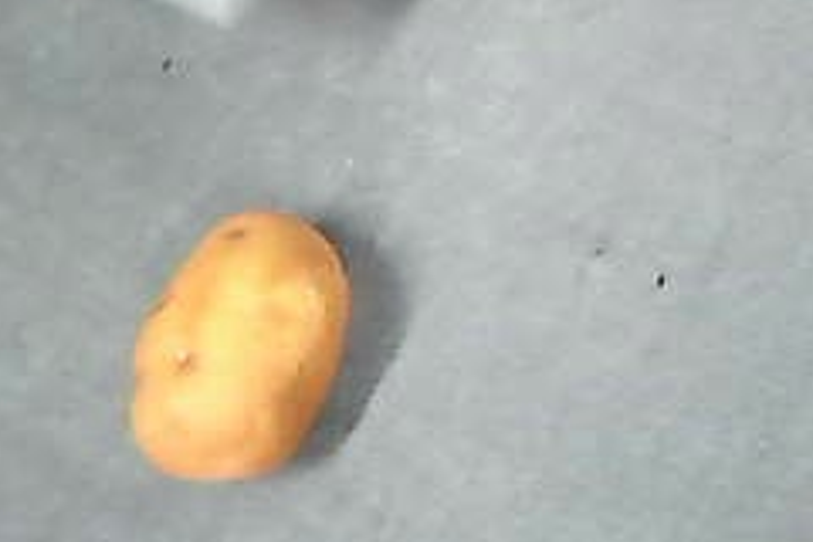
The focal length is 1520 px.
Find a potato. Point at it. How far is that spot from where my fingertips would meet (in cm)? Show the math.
Where the fingertips would meet: pixel (486, 423), depth ≈ 13.4 cm
Potato: pixel (245, 333), depth ≈ 47.9 cm
Forward = object depth - fingertip depth = 47.9 - 13.4 = 34.5 cm
Right of the fingertips ≈ -7.6 cm
Down from the fingertips ≈ 3.9 cm
Total distance = √(forward² + right² + down²) = √(34.5² + (-7.6)² + 3.9²) = 35.5 cm
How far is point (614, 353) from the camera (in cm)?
50.9
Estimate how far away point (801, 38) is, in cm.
54.8
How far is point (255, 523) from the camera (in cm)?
50.7
